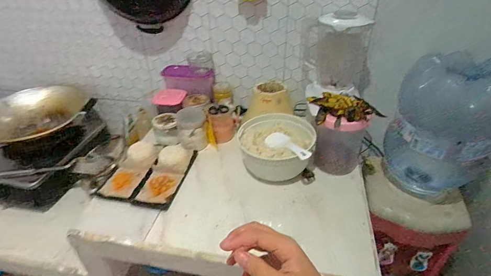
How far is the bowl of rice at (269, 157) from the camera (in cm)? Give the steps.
Endpoints: (236, 136), (316, 136)
True span: about 22.4 cm
Apparent span = 316 - 236 = 80 px
Focal length: about 300 px
Distance from the camera = focal length * true span / apparent span = 300 * 22.4 / 80 = 84.0 cm
